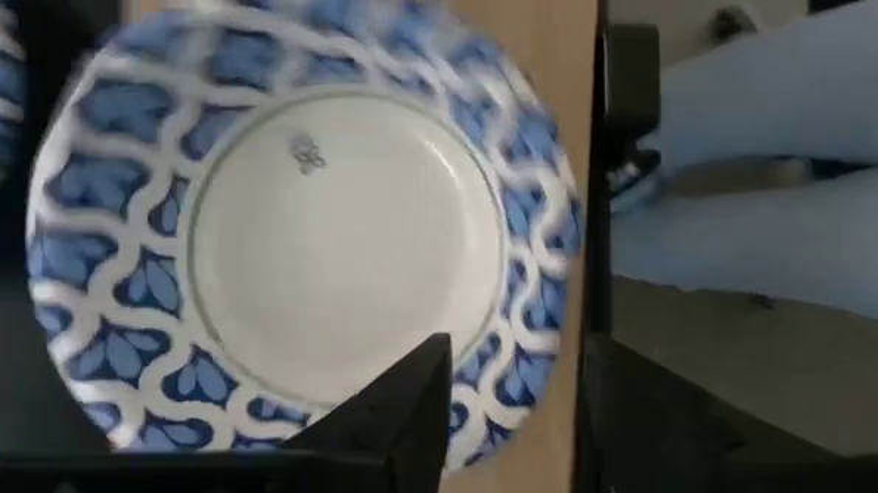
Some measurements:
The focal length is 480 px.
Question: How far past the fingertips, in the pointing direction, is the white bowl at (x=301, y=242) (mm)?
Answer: Projected onto the approach axis, the distance from the fingertips to the white bowl comes to 100 mm.

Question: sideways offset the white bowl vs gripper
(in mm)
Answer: For the fingers to line up with the white bowl, the hand should shift 86 mm to the left.

